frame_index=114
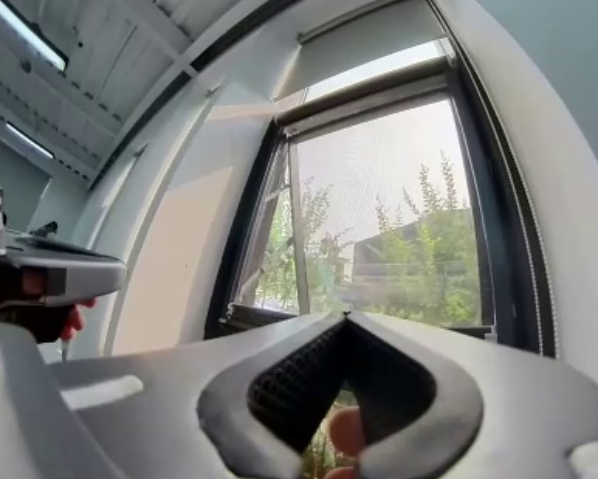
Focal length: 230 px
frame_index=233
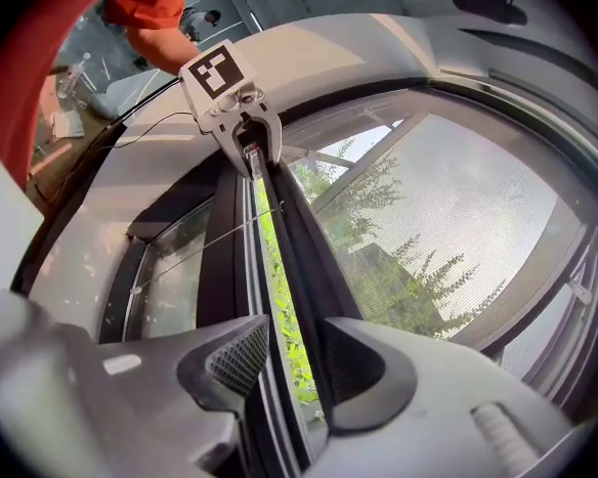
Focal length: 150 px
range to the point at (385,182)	46.6 centimetres
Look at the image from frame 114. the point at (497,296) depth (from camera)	29.2 centimetres
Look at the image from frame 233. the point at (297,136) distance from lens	41.9 centimetres
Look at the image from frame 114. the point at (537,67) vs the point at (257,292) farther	The point at (257,292)
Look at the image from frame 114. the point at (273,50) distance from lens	88.0 centimetres
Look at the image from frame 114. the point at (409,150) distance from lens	66.9 centimetres
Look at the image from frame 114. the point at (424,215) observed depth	64.4 centimetres
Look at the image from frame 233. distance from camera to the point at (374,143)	51.3 centimetres
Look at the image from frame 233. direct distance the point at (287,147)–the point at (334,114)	17.5 centimetres
